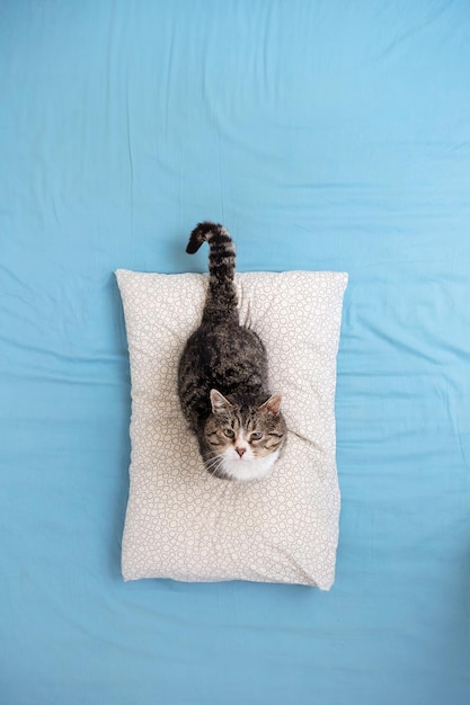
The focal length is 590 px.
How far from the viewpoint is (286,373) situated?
5.26 feet

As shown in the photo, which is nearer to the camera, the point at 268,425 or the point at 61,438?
the point at 268,425

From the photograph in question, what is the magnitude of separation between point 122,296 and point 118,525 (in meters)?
0.66

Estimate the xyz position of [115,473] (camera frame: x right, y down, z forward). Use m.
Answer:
(-0.35, 0.35, 1.71)

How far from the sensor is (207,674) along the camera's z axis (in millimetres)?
1586

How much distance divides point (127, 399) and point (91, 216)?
586 millimetres

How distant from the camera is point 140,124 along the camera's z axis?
1858mm

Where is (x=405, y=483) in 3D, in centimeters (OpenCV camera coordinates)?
(48, 37, 166)

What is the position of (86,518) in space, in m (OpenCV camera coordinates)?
(-0.43, 0.48, 1.70)

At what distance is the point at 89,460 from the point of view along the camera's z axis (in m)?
1.72

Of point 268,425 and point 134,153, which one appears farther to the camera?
point 134,153

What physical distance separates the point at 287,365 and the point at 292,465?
0.27m

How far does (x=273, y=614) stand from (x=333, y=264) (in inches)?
39.8

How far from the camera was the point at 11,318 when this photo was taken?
1805 mm

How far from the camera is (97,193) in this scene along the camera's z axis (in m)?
1.84

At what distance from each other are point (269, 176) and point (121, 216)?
478 millimetres

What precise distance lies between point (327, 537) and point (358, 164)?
43.2 inches

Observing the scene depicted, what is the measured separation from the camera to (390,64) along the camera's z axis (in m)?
1.82

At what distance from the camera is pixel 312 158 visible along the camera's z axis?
180cm

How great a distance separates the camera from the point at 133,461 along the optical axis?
163 centimetres
